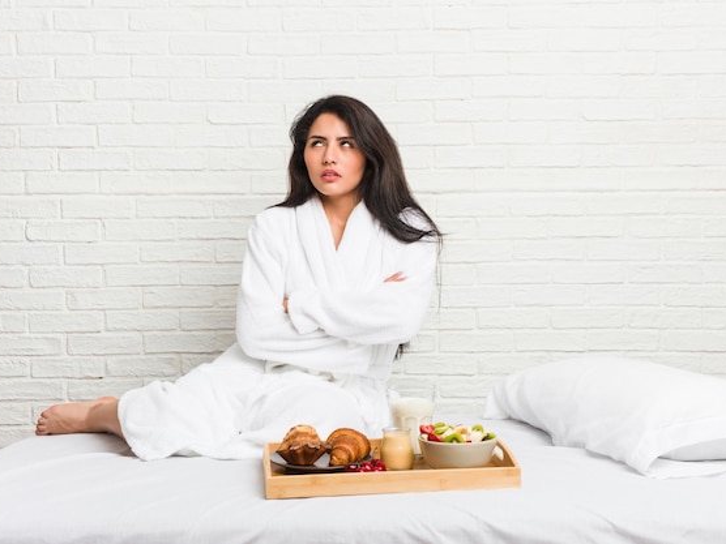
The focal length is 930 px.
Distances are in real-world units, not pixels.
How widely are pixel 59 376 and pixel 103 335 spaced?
0.22 meters

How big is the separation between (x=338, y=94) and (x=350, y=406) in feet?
4.15

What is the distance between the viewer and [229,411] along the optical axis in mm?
2570

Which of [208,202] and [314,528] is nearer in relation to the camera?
[314,528]

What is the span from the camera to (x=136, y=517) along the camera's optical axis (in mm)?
1811

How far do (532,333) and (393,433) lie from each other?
147cm

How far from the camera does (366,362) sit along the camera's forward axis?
274 cm

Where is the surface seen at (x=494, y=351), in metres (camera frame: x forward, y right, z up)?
(3.45, 0.49, -0.29)

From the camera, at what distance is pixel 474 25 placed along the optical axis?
3392mm

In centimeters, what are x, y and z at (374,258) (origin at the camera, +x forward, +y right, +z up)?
(285, 3, 4)

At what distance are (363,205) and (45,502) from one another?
1.42 metres

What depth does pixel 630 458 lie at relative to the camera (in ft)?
6.89

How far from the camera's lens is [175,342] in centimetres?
343

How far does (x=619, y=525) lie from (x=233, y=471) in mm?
870

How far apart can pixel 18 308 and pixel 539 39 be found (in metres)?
2.14

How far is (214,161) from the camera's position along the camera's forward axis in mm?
3407

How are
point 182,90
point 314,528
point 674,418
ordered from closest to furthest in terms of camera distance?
point 314,528, point 674,418, point 182,90

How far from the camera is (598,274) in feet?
11.3

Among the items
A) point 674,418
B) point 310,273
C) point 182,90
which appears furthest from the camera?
point 182,90

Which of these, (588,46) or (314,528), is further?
(588,46)

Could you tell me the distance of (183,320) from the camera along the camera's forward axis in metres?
3.43

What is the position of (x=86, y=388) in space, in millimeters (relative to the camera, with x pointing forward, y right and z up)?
(3451, -1020, -429)

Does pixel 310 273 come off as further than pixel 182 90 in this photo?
No
